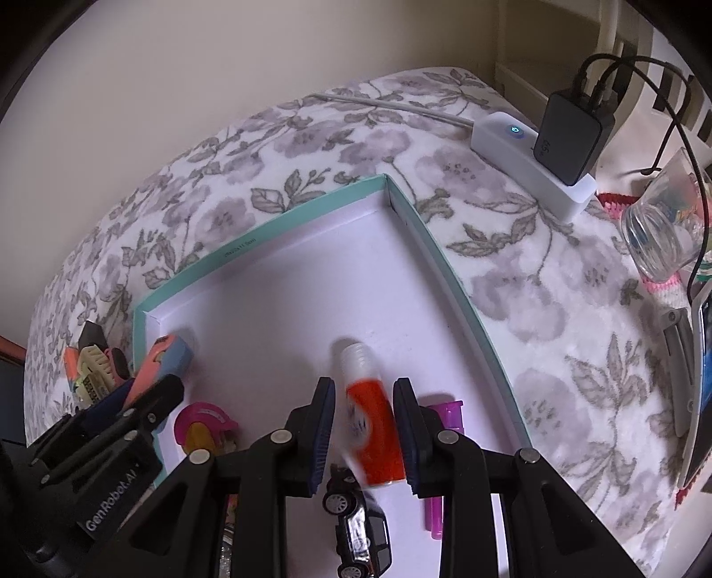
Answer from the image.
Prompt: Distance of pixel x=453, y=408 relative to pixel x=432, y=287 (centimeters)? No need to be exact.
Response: 7 cm.

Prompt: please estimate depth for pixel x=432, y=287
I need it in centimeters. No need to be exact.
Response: 16 cm.

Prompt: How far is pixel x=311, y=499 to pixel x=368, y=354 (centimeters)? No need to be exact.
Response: 10 cm.

